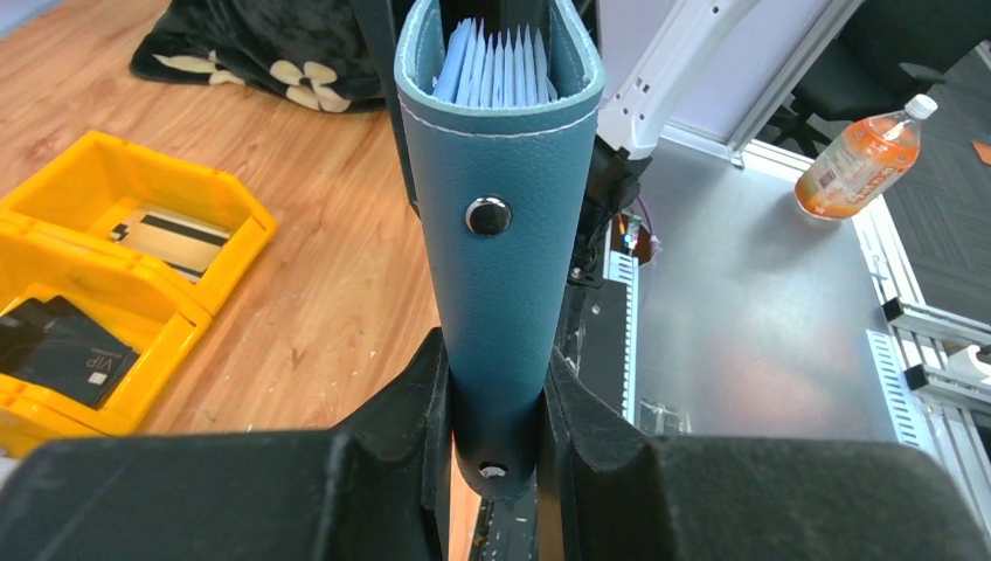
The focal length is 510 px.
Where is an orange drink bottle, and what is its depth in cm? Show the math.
Pixel: (859, 164)
Opposite edges: (846, 129), (893, 184)
Size in pixels = sqrt((893 - 846)^2 + (184 - 129)^2) = 72 px
Real size: about 10.6 cm
Depth = focal length * real size / size in pixels = 510 * 10.6 / 72 = 75.1 cm
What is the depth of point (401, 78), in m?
0.070
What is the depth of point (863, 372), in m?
0.640
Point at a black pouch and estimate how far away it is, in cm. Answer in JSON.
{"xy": [66, 351], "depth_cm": 42.0}
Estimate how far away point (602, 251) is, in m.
0.650
